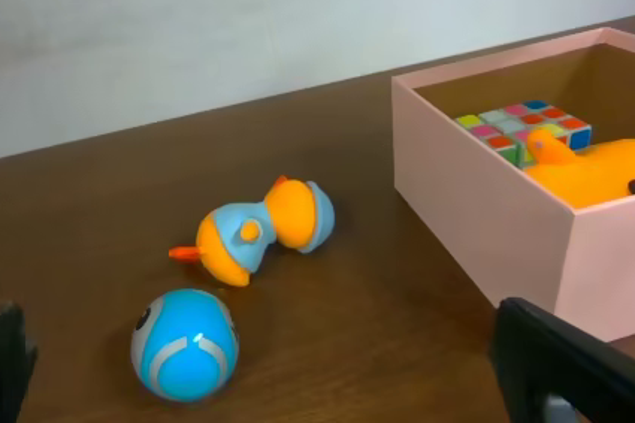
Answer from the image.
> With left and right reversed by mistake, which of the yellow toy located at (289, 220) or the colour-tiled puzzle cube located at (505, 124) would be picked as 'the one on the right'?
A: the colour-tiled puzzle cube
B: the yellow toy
B
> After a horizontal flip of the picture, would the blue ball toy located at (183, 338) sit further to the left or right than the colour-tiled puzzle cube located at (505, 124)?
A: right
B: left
A
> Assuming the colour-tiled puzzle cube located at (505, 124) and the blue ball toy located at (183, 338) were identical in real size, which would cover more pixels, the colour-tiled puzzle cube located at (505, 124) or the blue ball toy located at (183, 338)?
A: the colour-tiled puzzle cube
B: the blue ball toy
B
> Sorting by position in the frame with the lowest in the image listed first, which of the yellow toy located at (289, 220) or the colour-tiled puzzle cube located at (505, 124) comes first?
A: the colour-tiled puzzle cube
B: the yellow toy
B
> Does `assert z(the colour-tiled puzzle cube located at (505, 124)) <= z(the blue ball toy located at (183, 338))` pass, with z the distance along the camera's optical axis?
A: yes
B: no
B
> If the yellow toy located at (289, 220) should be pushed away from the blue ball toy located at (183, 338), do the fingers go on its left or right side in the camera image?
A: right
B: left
B
